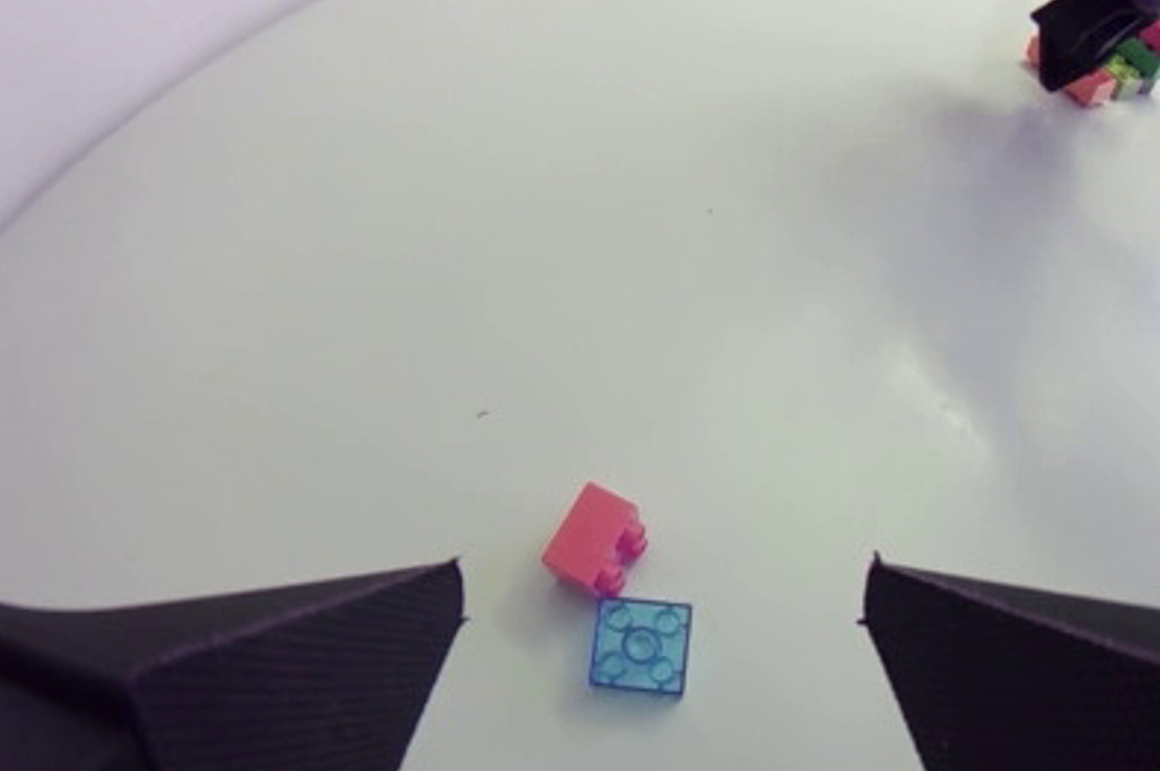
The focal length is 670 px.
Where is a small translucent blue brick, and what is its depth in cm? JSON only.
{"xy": [640, 642], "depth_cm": 20.8}
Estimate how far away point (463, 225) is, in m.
0.320
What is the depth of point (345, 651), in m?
0.074
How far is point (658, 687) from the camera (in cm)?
20.1
